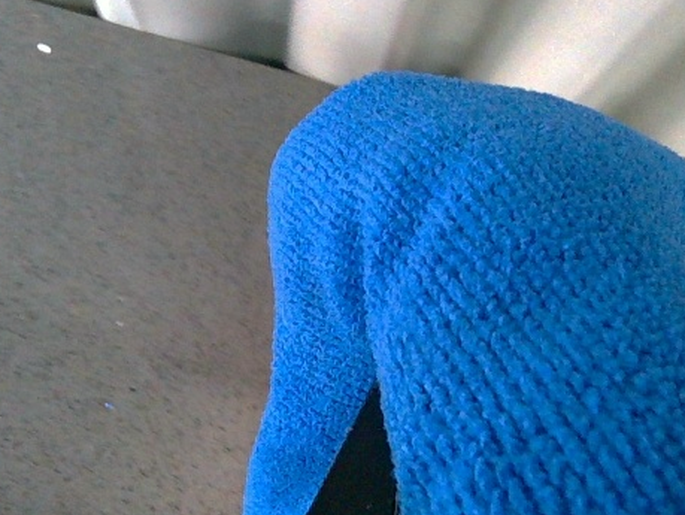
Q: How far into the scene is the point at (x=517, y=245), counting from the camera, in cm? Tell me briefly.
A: The estimated depth of the point at (x=517, y=245) from the camera is 6.8 cm.
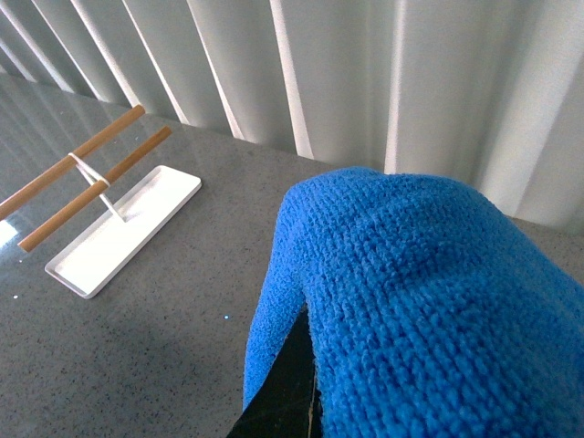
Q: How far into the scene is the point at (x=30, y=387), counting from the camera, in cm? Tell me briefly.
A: The estimated depth of the point at (x=30, y=387) from the camera is 42.2 cm.
